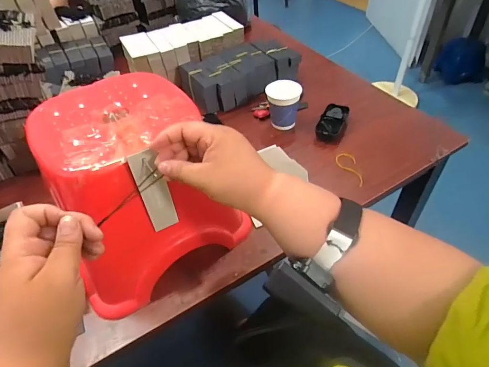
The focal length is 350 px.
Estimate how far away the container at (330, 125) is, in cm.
77.1
